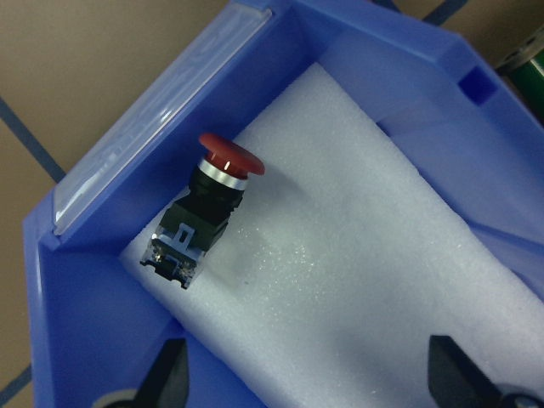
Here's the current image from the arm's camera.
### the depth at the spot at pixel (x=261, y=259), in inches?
9.4 inches

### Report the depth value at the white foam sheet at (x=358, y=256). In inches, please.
9.3 inches

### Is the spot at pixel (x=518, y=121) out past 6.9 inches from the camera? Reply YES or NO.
NO

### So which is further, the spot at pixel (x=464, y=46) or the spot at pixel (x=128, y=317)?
the spot at pixel (x=128, y=317)

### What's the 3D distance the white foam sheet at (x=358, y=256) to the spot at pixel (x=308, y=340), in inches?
2.3 inches

